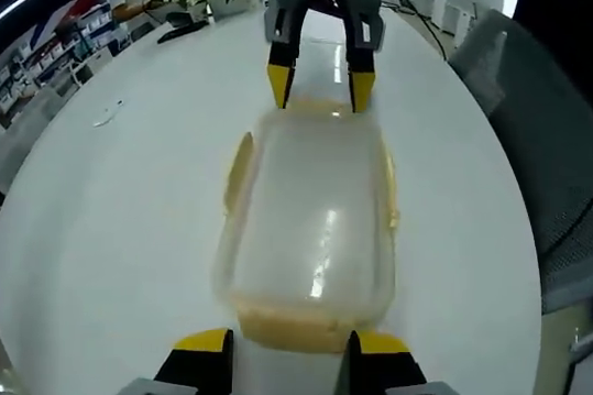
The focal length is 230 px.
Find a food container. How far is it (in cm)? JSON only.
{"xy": [304, 273], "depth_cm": 14.0}
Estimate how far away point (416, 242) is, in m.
0.142
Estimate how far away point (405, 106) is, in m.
0.208
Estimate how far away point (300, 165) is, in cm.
17.6
